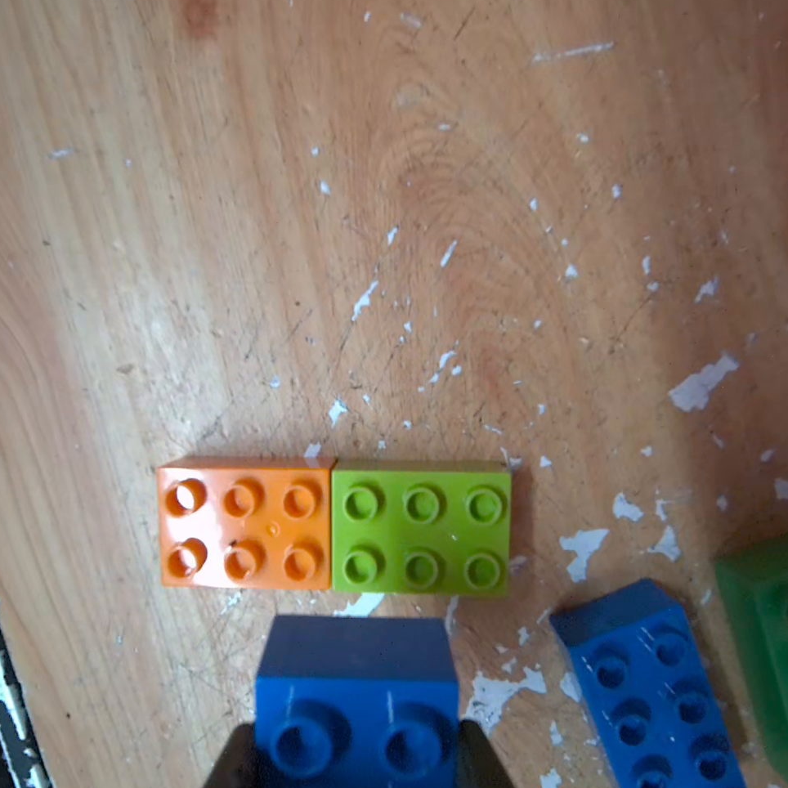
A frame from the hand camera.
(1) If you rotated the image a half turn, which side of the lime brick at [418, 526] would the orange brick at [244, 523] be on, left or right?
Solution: Right.
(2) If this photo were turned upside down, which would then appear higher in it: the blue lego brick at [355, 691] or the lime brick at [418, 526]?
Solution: The blue lego brick.
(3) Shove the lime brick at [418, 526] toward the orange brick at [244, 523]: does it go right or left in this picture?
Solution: Left.
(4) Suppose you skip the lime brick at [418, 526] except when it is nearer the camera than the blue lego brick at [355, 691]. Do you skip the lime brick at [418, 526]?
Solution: Yes.
